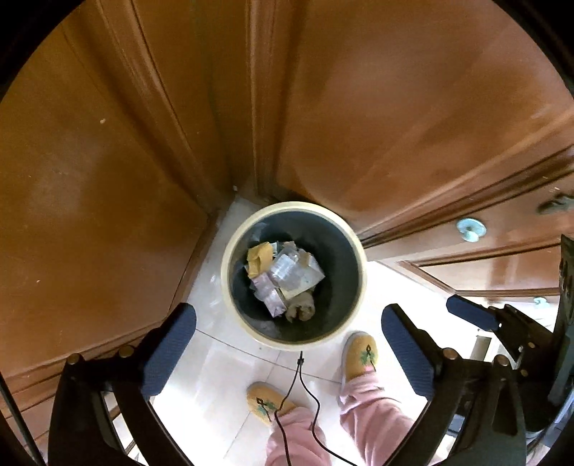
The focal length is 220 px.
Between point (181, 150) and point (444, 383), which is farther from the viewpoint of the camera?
point (181, 150)

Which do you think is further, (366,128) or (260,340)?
(260,340)

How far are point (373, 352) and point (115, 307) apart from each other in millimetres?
607

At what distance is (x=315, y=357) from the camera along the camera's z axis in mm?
552

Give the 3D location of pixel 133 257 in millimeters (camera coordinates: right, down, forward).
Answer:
(-180, 17, 217)

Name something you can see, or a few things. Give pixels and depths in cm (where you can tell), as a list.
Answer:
- trash bin (230, 280): 33.2 cm
- clear bottle (287, 269)

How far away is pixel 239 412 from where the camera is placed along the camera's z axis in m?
0.494

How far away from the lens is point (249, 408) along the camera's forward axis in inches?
19.36

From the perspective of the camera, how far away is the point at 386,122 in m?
0.153

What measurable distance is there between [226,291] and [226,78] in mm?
284

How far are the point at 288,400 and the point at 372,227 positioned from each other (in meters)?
0.507

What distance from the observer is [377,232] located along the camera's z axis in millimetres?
368

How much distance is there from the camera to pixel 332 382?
54.3 centimetres

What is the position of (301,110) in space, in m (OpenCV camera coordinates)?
(0.016, -0.130, 0.188)

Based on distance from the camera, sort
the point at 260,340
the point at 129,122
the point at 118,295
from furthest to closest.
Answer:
the point at 260,340 → the point at 118,295 → the point at 129,122

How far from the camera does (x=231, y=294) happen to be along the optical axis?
1.071 feet

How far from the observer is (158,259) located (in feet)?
0.944

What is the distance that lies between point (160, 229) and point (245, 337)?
390mm
